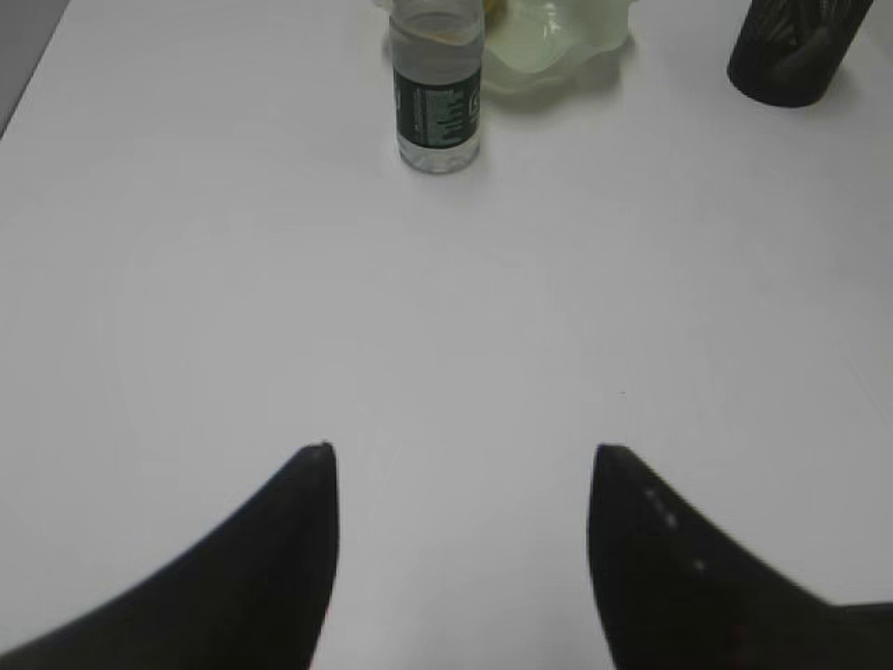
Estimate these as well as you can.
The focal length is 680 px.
The bottle at x=436, y=34: still ahead of the fingertips after they advance 80 centimetres in the direction they face? (Y/N)
Answer: N.
wrist camera vertical offset from the gripper axis to the bottle at x=436, y=34
Report lengths in cm.
Answer: Offset is 7.9 centimetres up.
sideways move needed to align with the bottle at x=436, y=34 (cm)?
Answer: About 1.1 centimetres left, I think.
